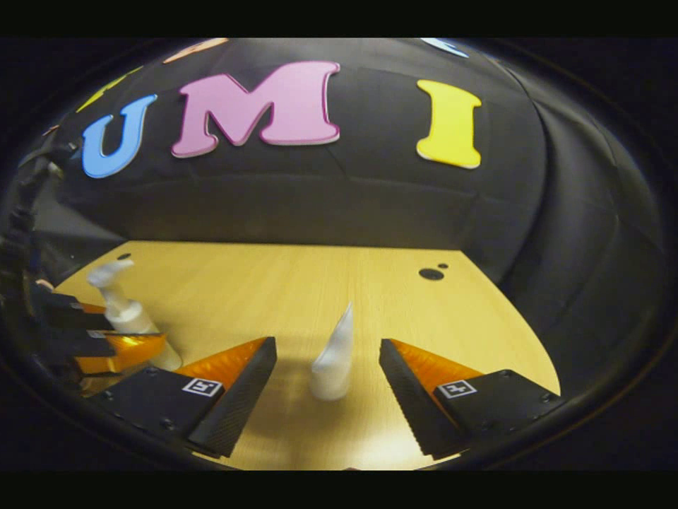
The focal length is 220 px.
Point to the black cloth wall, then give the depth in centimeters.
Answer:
[309, 198], 47.8 centimeters

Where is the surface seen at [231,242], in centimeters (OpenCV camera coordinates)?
(-30.2, -4.5, 55.0)

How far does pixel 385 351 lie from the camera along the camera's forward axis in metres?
0.133

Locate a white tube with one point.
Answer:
(334,353)

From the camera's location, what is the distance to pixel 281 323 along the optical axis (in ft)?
0.927

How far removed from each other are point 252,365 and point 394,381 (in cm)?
8.6

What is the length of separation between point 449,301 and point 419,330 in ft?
0.384

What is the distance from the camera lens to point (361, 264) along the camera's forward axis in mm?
463

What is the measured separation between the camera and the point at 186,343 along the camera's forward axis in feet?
0.701

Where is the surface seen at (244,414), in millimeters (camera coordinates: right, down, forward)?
(-44, 86, 64)

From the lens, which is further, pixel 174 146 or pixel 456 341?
pixel 174 146

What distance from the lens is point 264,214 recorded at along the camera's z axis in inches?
19.65

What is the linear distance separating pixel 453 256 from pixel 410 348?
0.508m

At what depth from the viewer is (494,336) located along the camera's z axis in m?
0.259

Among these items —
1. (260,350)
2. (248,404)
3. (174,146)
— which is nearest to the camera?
(248,404)

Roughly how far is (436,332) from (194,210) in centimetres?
63.7

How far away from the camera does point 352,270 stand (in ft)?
1.433

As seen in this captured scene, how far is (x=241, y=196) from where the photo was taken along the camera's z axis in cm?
46.3

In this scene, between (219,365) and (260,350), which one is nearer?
(219,365)
